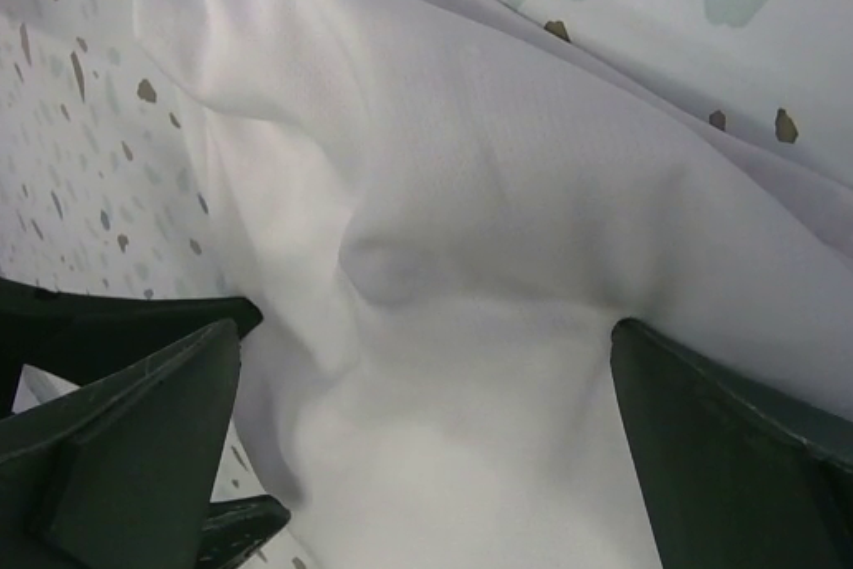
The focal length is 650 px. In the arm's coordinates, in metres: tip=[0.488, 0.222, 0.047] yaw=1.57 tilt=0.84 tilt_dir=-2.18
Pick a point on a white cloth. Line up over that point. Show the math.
White cloth: at (445, 196)
Going straight down, the gripper lands at: (485, 300)
Error right in the picture ≈ -0.008 m
Error up in the picture ≈ 0.027 m
Picture right, in the arm's axes = (cos(yaw), sin(yaw)) = (cos(1.57), sin(1.57)) = (0.001, 1.000)
Picture up, in the arm's axes = (-sin(yaw), cos(yaw)) = (-1.000, 0.001)
Move = error right × picture right + error up × picture up = -0.008 × (0.001, 1.000) + 0.027 × (-1.000, 0.001) = (-0.027, -0.008) m
Goal = tip + move = (0.488, 0.222) + (-0.027, -0.008) = (0.461, 0.214) m
Length of the move = √((-0.027)² + (-0.008)²) = 0.028 m
Lined up already (within 0.02 m)? 0.028 ≥ 0.02, so no
